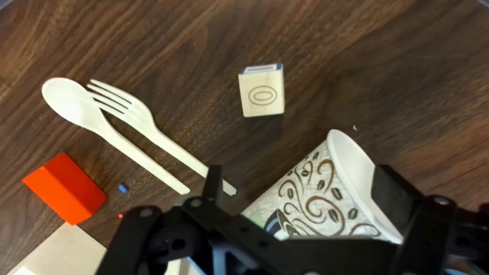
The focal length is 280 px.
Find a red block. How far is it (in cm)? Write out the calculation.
Position in the image: (65, 189)
Edges: (42, 166), (92, 215)
Apparent size = √((92 - 42)² + (215 - 166)²) = 70 px
Real size ≈ 6.0 cm
Depth = focal length · real size / apparent size = 280 · 6.0 / 70 = 24.0 cm
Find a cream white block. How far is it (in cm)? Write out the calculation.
Position in the image: (262, 96)
Edges: (239, 92), (284, 88)
Apparent size = √((284 - 239)² + (92 - 88)²) = 45 px
Real size ≈ 3.1 cm
Depth = focal length · real size / apparent size = 280 · 3.1 / 45 = 19.3 cm
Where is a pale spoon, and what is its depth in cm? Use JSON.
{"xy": [115, 138], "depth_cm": 24.5}
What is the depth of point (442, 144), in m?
0.227
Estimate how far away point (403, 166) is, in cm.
23.9
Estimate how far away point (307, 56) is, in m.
0.208
